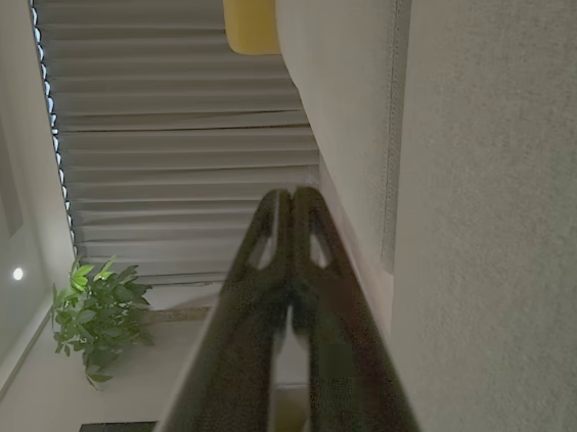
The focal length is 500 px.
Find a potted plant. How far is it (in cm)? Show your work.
Location: (97, 310)
Endpoints: (56, 325), (141, 321)
Apparent size = sqrt((141 - 56)^2 + (325 - 321)^2) = 85 px
Actual size: about 56.9 cm
Distance = focal length * actual size / apparent size = 500 * 56.9 / 85 = 334.7 cm
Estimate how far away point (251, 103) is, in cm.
385.2
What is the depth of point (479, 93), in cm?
24.0
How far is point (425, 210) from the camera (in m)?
0.32
